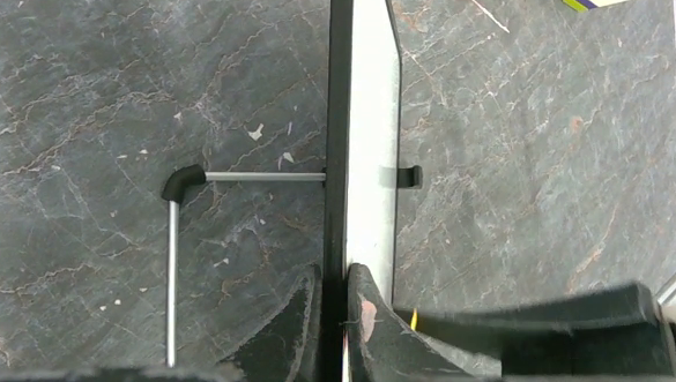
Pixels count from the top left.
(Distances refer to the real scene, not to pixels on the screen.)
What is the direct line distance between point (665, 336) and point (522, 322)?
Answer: 0.064 meters
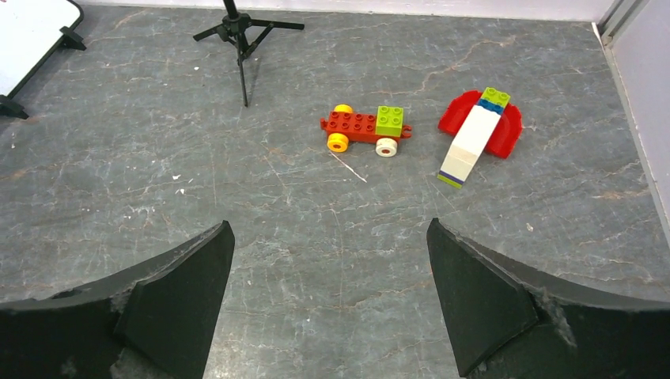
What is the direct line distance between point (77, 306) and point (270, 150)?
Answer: 0.417 meters
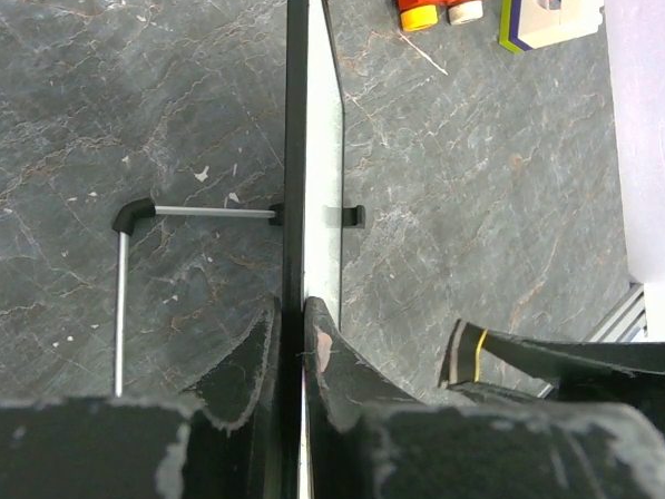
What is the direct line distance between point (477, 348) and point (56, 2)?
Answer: 0.298 meters
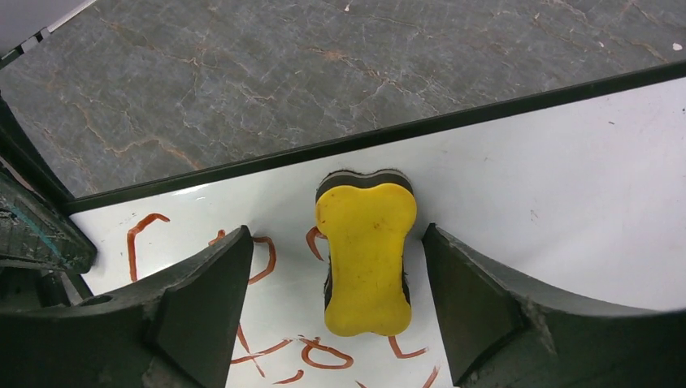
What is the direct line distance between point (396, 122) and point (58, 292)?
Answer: 0.343 meters
